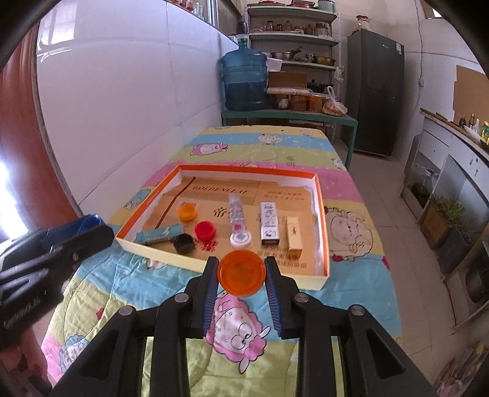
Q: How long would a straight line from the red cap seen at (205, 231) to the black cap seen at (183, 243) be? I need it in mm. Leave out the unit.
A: 40
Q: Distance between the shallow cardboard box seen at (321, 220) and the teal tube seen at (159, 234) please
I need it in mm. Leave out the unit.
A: 249
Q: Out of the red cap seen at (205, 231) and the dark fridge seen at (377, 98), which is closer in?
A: red cap
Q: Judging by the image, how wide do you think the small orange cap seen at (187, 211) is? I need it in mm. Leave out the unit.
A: 32
